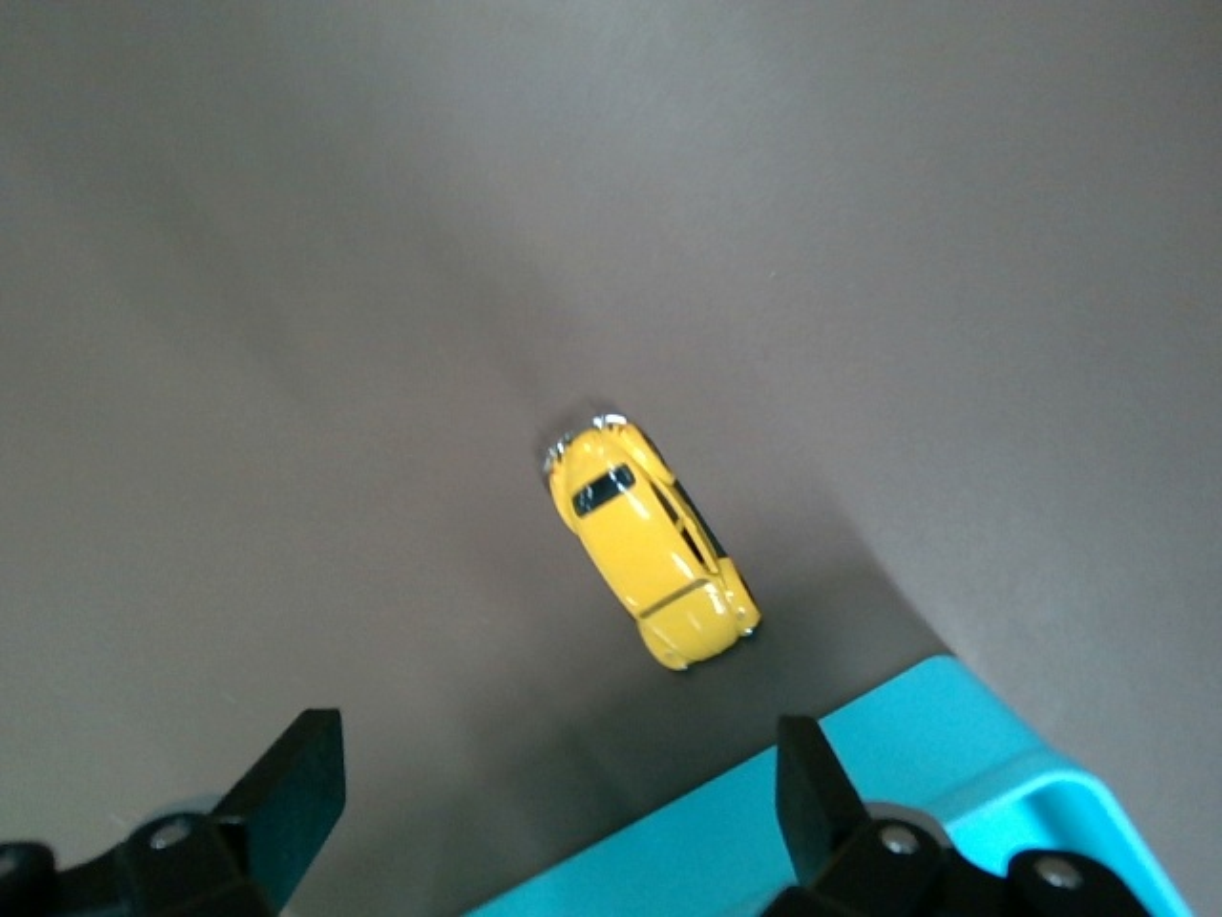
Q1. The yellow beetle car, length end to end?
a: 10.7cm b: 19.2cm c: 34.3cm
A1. a

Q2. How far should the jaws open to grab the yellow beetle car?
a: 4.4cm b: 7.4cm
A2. a

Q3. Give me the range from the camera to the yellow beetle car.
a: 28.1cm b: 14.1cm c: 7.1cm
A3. a

